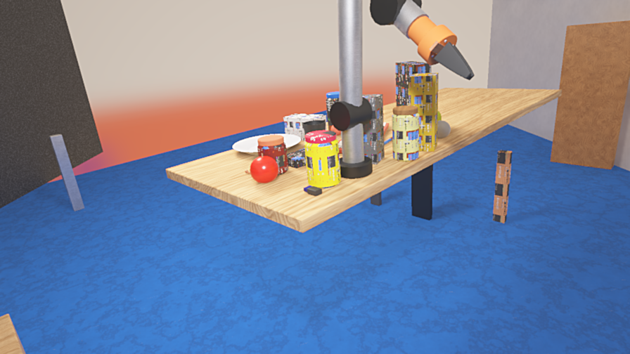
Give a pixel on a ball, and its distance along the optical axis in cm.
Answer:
[443,129], 116.6 cm

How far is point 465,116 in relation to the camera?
146.5cm

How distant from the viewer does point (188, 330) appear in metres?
1.83

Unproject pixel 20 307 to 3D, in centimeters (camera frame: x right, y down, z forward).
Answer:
(-163.3, 72.8, 212.2)

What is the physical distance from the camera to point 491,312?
5.785 feet

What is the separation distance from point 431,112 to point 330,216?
459 millimetres

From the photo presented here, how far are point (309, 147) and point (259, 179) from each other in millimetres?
159

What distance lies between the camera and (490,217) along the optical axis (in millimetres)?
2647

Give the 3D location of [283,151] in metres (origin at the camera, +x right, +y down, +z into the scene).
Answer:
(-0.081, -0.066, 0.987)

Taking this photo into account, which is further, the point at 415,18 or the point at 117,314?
the point at 117,314

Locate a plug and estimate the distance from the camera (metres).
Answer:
(313, 190), 0.837 metres

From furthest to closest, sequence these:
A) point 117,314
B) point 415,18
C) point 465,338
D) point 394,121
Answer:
point 117,314, point 465,338, point 394,121, point 415,18

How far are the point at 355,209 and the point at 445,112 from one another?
1.50m

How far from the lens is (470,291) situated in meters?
1.92

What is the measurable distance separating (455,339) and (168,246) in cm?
193.0

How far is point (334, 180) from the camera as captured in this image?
87.6 centimetres

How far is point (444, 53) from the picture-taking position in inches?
26.70

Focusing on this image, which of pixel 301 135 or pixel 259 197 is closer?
pixel 259 197

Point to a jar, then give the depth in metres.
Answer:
[274, 150], 0.969 metres

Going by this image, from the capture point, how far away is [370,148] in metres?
1.00
